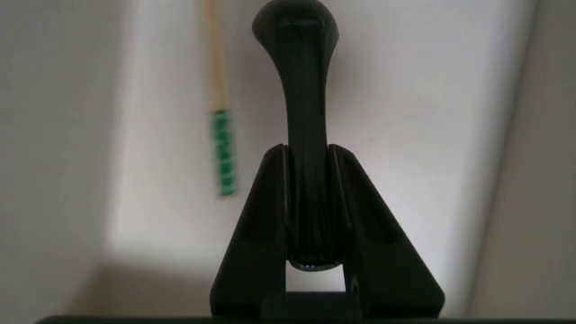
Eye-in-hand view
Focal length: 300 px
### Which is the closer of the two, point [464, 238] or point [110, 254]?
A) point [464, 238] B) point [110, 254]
A) point [464, 238]

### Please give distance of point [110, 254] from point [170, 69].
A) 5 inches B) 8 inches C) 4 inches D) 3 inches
B) 8 inches

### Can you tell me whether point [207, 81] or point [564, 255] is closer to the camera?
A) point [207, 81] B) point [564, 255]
B) point [564, 255]

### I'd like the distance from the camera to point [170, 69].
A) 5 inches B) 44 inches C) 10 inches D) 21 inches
C) 10 inches

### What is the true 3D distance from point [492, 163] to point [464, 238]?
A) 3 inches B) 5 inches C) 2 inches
A) 3 inches

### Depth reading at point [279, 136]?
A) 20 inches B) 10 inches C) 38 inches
B) 10 inches

